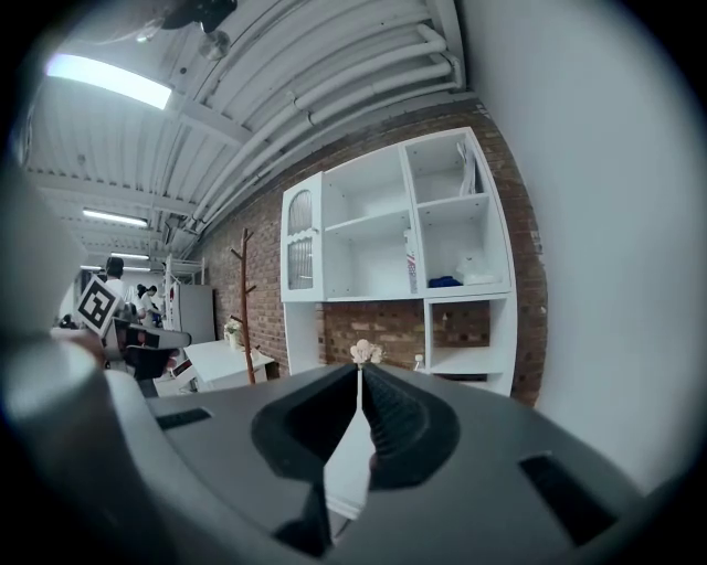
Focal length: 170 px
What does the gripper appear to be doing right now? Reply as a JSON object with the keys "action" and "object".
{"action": "holding", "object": "thin white item with a pale, bumpy tip"}

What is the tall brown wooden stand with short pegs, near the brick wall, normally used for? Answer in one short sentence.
It is normally used for hanging coats, hats or bags.

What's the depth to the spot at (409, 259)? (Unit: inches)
Around 24.8in

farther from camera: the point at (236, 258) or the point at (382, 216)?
The point at (236, 258)

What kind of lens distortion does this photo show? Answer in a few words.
Strong fisheye distortion with dark corners

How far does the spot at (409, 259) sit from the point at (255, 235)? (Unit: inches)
Around 64.5in

